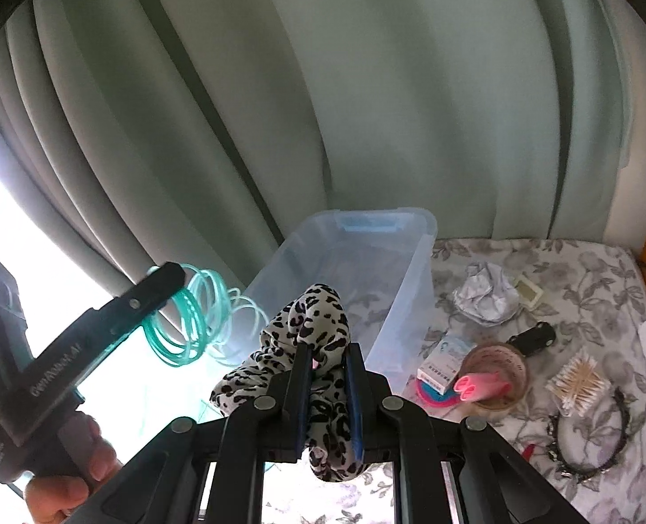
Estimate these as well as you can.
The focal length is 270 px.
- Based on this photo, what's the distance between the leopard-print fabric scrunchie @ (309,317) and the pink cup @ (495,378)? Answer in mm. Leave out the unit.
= 251
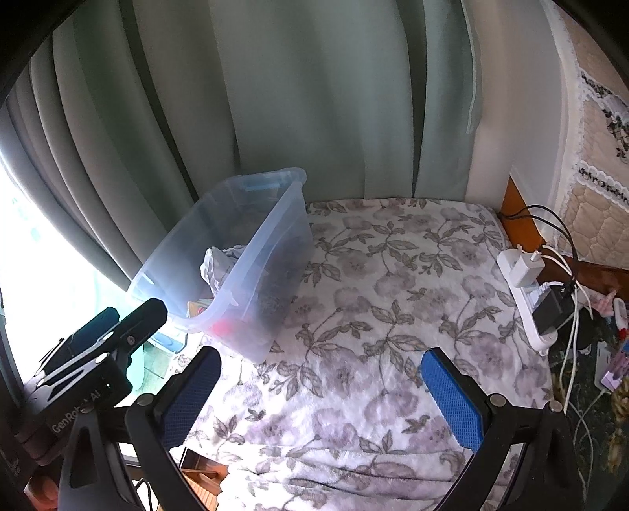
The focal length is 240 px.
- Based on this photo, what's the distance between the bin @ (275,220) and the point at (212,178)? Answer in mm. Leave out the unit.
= 305
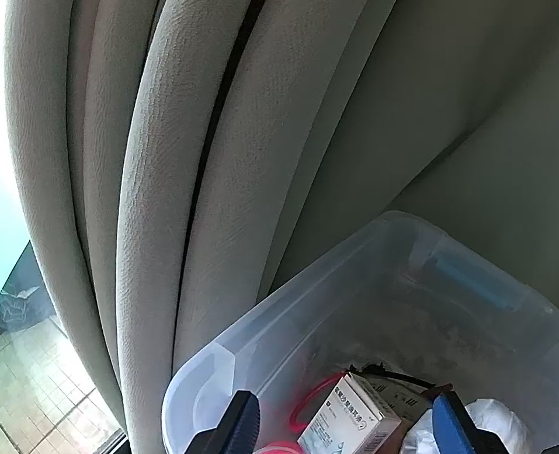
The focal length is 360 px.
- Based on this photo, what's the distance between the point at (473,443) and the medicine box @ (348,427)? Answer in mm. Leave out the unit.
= 157
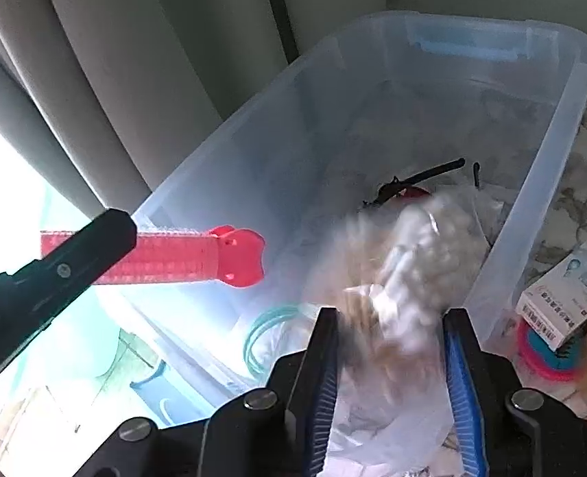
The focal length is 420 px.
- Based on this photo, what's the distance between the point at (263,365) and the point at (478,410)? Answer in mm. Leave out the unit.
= 205
